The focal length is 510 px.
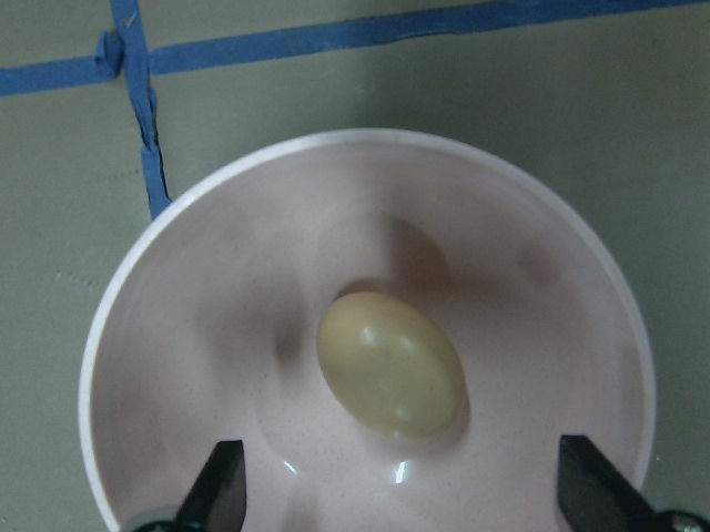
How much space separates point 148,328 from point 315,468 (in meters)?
0.090

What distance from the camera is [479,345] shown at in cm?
19.4

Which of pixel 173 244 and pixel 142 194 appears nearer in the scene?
pixel 173 244

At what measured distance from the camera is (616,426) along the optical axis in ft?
0.484

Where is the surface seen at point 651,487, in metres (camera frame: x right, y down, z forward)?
(0.124, 0.093, 0.217)

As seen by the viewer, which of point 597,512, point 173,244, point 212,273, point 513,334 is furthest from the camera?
point 513,334

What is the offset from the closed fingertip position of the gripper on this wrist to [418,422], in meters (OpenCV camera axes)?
(0.008, -0.006, 0.011)

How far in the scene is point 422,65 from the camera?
0.191m

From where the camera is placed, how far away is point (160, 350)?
0.155 meters

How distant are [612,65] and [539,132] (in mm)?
36

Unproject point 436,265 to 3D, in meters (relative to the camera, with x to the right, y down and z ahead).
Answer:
(0.029, -0.001, 0.189)

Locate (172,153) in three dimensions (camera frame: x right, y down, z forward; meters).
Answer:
(-0.069, -0.043, 0.193)

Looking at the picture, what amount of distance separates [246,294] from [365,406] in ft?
0.185

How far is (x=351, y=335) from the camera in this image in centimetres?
17.0

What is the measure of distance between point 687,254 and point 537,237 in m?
0.095

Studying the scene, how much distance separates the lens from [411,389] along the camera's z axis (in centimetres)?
16.8

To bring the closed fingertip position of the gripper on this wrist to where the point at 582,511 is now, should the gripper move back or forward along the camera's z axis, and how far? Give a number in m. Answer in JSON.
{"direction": "back", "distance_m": 0.030}

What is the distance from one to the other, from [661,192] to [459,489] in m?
0.137

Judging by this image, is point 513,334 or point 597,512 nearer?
point 597,512

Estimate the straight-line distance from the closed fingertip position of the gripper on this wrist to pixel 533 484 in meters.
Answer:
0.049

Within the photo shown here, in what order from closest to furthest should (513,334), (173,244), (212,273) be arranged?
(173,244) < (212,273) < (513,334)

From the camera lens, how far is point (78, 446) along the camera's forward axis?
0.207 m

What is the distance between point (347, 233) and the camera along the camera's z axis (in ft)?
0.604

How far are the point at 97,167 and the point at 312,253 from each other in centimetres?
8.7

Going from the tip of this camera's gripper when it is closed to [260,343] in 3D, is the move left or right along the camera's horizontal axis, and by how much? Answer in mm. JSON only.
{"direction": "left", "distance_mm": 49}

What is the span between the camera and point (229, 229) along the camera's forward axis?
159mm

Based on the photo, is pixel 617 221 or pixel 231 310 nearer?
pixel 231 310
